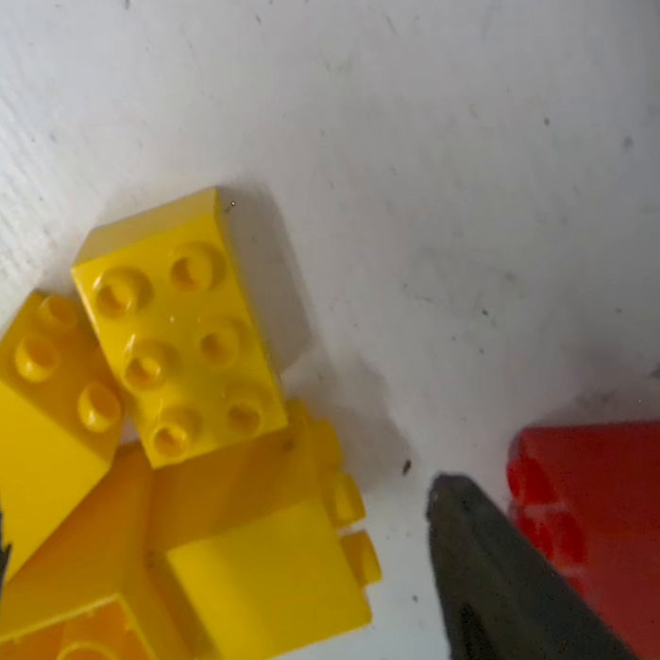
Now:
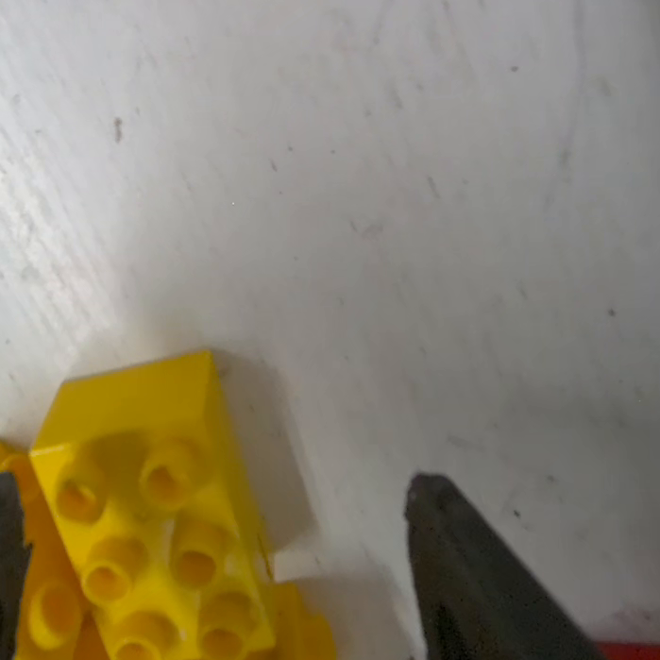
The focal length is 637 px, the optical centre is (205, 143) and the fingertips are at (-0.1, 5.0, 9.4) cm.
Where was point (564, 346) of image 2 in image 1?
[510, 156]
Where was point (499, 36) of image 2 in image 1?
out of view
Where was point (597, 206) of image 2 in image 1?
[526, 29]
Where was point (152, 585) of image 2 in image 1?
[180, 382]
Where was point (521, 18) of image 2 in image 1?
out of view
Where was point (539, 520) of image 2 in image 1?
[505, 316]
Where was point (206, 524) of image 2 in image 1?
[224, 316]
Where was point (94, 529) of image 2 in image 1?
[129, 326]
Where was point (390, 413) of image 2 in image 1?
[371, 230]
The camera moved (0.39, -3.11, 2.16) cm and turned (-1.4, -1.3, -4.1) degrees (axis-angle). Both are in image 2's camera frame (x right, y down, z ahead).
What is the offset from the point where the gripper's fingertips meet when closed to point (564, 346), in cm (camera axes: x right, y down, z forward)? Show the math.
Match in image 1: (510, 156)
Lens distortion: small
With the camera's turn undone = (510, 156) rotated by (1.4, 1.3, 4.1) degrees = (527, 163)
Parallax in y = 163 - 346 = -183 px
Pixels from centre = 163 - 143 = 20 px
Depth = (focal length * move down - pixels from centre * move ahead) / parallax = (637 * (-3.11) - 20 * 2.16) / (-183) = (-1981.07 - 43.2) / (-183) = -2024.27 / (-183) = 11.1 cm
Right of the camera: about 6.3 cm
Down from the camera: about 3.3 cm
From the fingertips = (right, down, depth) - fingertips = (6.3, 3.3, 11.1) - (-0.1, 5.0, 9.4) = (6.4, -1.7, 1.7) cm
Would the fingertips close on that exact spot? no
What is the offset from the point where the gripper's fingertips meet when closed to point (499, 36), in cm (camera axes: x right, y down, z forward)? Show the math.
Match in image 1: out of view, so can't triangulate
Estimated depth: about 10.5 cm
Right of the camera = (x - centre x) * depth / focal length = (499 - 205) * 10.5 / 637 = 4.8 cm
Down from the camera = (y - centre y) * depth / focal length = (36 - 143) * 10.5 / 637 = -1.8 cm
From the fingertips = (right, down, depth) - fingertips = (4.8, -1.8, 10.5) - (-0.1, 5.0, 9.4) = (4.9, -6.8, 1.1) cm
Would the fingertips close on that exact spot? no
